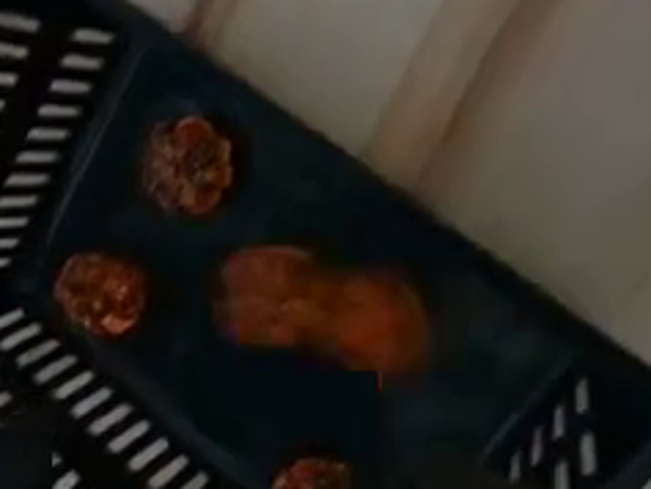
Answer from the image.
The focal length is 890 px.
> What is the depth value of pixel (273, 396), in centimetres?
approx. 22.5 cm
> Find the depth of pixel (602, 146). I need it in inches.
approx. 7.6 in
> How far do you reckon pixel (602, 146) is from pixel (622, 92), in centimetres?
approx. 1.1 cm
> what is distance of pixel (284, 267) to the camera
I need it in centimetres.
approx. 21.7 cm
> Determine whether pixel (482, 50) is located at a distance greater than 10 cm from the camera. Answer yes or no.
yes
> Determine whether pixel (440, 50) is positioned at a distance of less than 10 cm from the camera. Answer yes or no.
no
